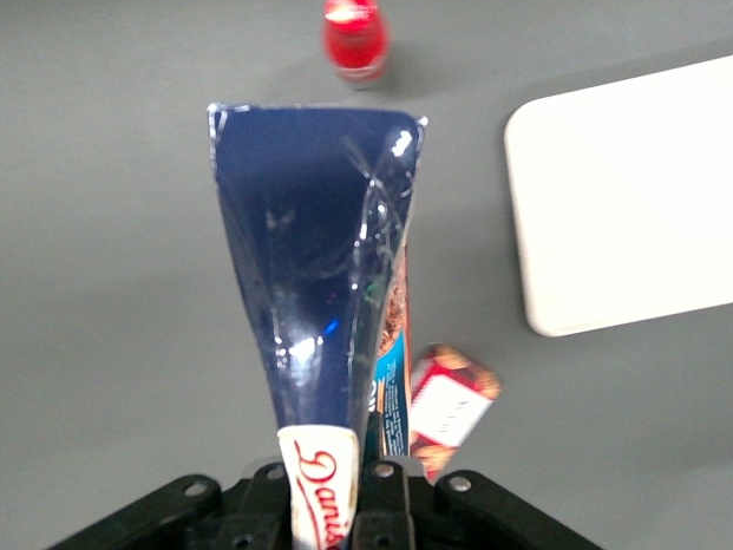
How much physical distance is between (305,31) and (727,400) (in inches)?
24.16

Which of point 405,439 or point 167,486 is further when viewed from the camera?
point 405,439

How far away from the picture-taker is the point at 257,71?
0.46 metres

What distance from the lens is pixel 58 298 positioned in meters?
0.51

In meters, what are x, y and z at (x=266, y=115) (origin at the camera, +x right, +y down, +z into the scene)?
(-0.022, -0.035, 0.101)

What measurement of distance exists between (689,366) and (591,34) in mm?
373

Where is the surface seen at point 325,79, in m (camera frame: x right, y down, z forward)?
(-0.041, -0.196, 0.461)

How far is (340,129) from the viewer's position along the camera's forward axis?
0.10m

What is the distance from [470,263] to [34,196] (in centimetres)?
47.2

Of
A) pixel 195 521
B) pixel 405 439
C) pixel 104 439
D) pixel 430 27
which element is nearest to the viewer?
pixel 195 521

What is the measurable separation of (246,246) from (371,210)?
0.03m

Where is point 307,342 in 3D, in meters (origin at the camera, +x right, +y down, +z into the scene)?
(-0.013, 0.015, 0.104)

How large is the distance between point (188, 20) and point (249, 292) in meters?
0.46

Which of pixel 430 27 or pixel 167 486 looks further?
pixel 430 27

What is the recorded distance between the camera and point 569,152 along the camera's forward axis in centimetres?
45.7

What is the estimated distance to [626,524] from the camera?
0.55 meters

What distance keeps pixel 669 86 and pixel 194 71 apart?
1.539ft

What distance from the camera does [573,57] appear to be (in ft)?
1.47

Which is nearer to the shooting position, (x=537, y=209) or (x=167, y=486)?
(x=167, y=486)

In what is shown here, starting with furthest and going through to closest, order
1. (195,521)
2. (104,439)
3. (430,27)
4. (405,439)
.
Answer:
(104,439) → (430,27) → (405,439) → (195,521)

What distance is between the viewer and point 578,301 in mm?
490

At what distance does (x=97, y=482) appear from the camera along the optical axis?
1.846 feet

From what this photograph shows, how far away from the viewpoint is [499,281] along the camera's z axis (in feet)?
1.64
